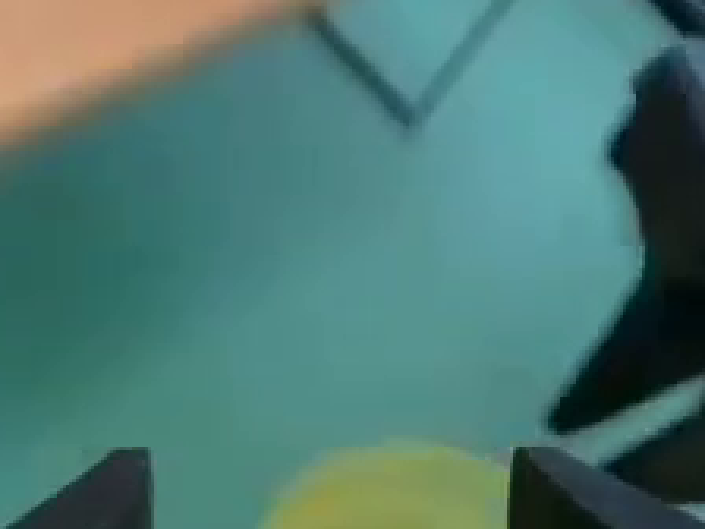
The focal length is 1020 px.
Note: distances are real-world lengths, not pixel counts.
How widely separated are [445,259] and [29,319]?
20.1 cm

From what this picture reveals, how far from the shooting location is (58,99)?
234 millimetres

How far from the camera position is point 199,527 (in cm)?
35.4

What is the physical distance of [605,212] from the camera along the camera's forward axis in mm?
564

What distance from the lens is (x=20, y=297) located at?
373 millimetres

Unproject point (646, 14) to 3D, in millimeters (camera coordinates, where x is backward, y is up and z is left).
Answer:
(-712, 166, -193)

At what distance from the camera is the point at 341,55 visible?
0.540 m

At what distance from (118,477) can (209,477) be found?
0.920 feet

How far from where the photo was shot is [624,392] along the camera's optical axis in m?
0.308

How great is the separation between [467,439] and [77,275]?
0.174m

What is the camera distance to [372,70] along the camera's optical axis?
544mm

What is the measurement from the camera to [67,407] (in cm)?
35.8

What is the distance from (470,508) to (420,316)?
0.126 metres

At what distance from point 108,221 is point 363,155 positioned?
143mm

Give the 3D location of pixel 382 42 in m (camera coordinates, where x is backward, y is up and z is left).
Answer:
(-0.562, 0.119, -0.014)

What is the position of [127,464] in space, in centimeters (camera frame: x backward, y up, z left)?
(-10.0, -2.0, 2.3)

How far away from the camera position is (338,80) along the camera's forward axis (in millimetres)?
527
